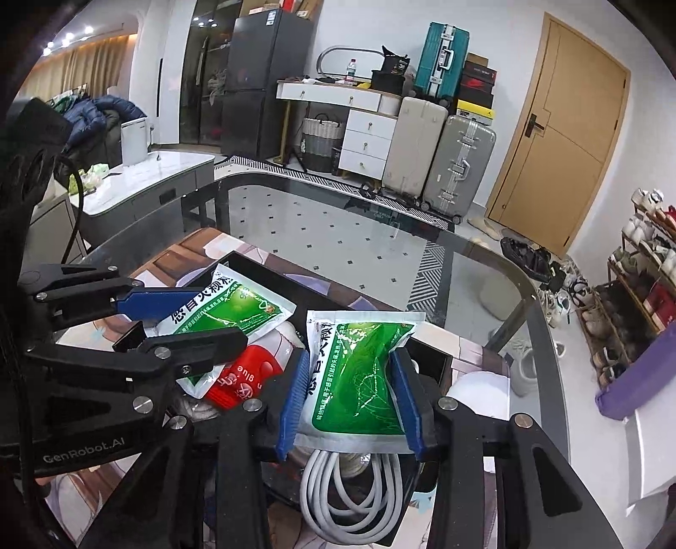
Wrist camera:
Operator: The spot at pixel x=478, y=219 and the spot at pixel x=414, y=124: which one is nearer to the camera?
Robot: Pretty sure it's the spot at pixel x=414, y=124.
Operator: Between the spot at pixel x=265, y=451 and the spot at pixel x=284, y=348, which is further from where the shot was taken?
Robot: Probably the spot at pixel x=284, y=348.
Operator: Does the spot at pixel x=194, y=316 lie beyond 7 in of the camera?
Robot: no
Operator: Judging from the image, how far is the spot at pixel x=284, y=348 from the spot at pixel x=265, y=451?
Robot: Just about 3.4 in.
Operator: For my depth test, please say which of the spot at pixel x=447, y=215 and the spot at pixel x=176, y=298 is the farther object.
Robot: The spot at pixel x=447, y=215.
